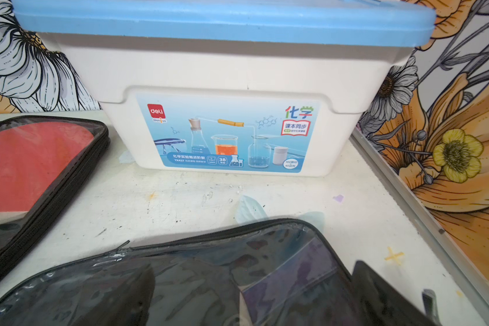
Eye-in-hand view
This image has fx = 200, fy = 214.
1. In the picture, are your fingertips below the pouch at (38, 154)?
Yes
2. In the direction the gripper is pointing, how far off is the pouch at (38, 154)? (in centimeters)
17 centimeters
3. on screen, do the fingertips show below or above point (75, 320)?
Above
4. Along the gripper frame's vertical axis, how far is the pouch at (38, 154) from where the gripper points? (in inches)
Down: 1 inch
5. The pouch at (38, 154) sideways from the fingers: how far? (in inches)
Left: 11 inches
